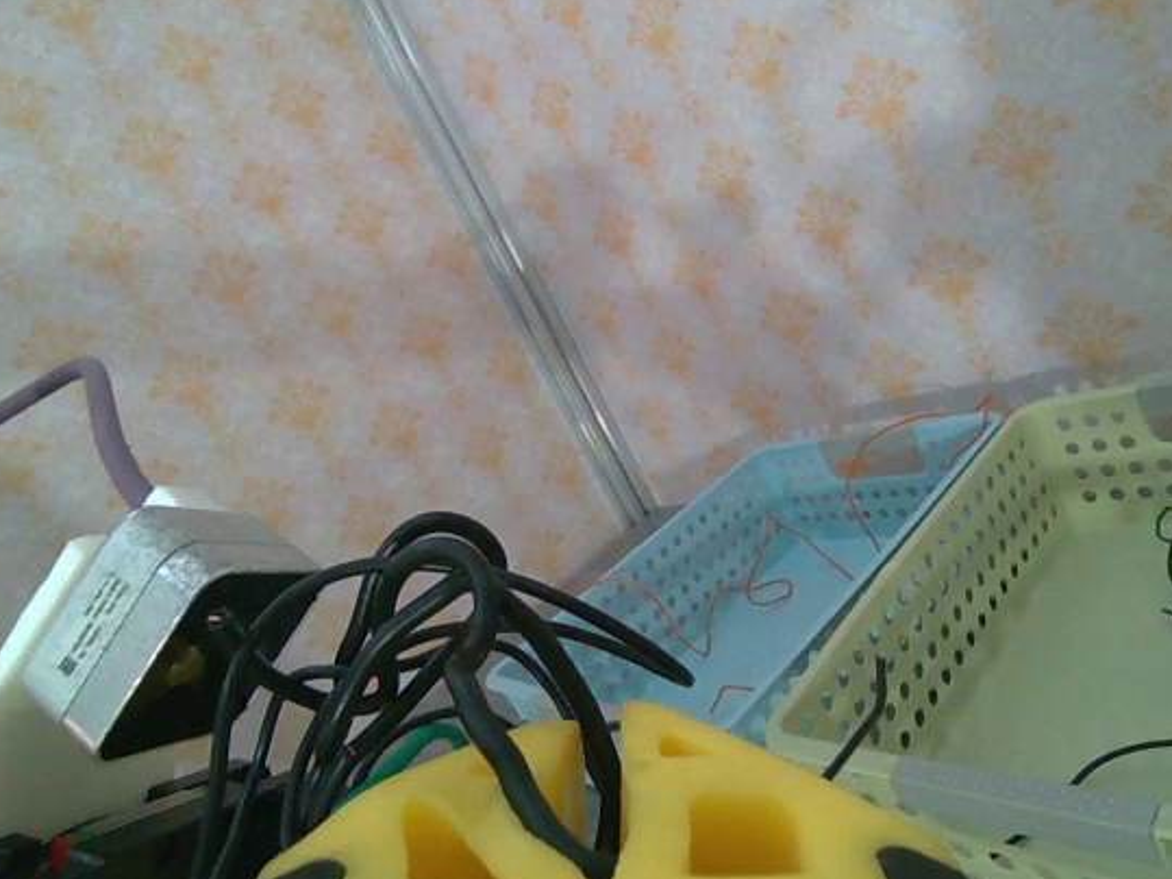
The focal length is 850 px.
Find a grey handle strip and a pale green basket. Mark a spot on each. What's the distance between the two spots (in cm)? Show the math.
Grey handle strip: pixel (999, 806), depth ~ 25.3 cm
Pale green basket: pixel (1018, 625), depth ~ 44.4 cm
Difference in the image plane ~ 10.1 cm
Depth difference = 44.4 - 25.3 = 19.1 cm
Straight-line distance = sqrt(difference in the image plane**2 + depth difference**2) = sqrt(10.1**2 + 19.1**2) = 21.6 cm
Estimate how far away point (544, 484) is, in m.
0.890
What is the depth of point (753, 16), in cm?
57.6
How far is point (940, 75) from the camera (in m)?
0.510
